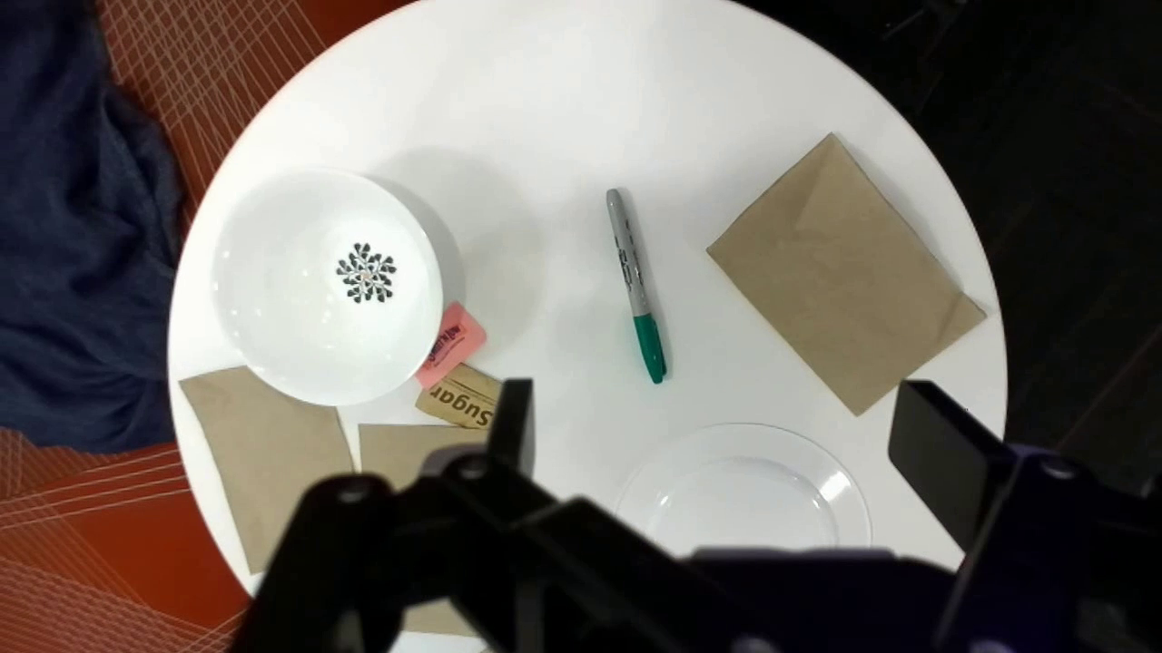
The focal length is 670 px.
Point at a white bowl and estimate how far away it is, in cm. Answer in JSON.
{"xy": [332, 341], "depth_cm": 47.0}
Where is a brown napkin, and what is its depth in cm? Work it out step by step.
Location: (821, 252)
Edges: (768, 190), (916, 367)
Apparent span = √((916 - 768)² + (367 - 190)²) = 231 px
Real span ≈ 16.1 cm
Depth = focal length × real span / apparent span = 670 × 16.1 / 231 = 46.7 cm
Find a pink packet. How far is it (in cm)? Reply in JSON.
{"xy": [461, 334], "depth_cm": 47.2}
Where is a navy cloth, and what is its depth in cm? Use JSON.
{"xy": [91, 191], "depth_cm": 73.2}
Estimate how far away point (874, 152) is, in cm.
42.5
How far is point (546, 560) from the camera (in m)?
0.09
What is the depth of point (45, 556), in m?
0.88
